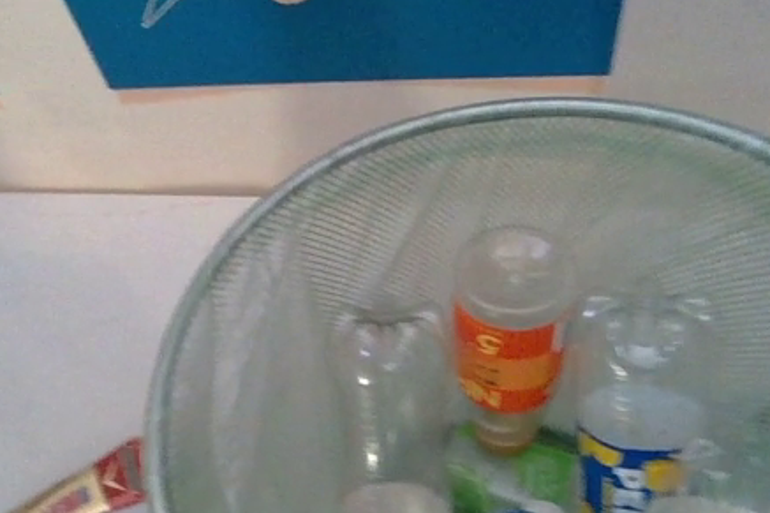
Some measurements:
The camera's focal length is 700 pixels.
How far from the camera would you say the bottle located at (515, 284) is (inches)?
12.4 inches
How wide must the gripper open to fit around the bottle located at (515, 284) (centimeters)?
4.9 centimeters
